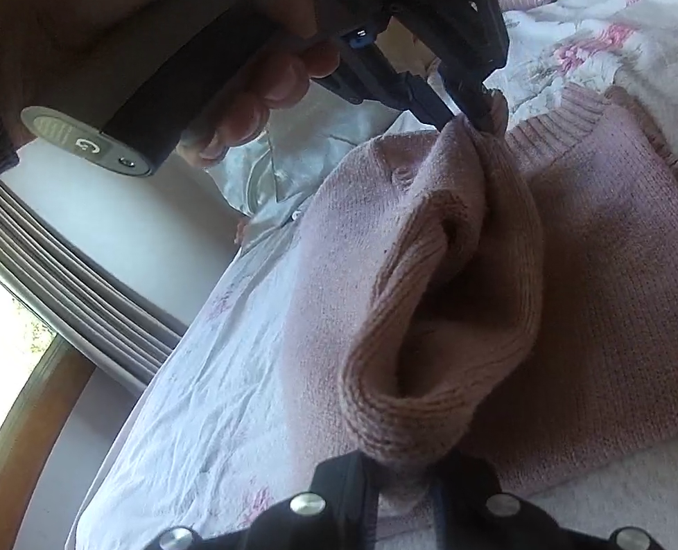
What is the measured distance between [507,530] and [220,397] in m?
0.494

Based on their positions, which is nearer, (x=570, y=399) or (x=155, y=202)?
(x=570, y=399)

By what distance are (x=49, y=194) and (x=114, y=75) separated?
78.08 inches

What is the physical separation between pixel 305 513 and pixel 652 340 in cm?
12.1

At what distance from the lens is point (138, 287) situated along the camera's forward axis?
1682 mm

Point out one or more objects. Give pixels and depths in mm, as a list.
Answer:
- sweater [618,284]: 136 mm

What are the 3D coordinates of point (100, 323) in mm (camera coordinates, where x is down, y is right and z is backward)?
(152, -882, -1374)

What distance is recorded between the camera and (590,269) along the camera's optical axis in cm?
15.2

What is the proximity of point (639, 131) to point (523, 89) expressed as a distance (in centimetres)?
24.4

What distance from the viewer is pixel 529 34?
601mm

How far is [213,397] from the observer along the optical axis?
0.531 metres

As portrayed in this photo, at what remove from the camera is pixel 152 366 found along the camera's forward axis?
143.3cm

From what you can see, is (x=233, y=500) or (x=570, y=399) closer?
(x=570, y=399)

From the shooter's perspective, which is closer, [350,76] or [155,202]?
[350,76]

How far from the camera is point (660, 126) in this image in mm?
183

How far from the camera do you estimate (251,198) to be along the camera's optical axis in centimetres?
119.3

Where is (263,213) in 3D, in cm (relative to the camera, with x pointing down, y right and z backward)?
(-16.4, -20.1, -110.3)

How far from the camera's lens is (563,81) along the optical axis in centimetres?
32.4
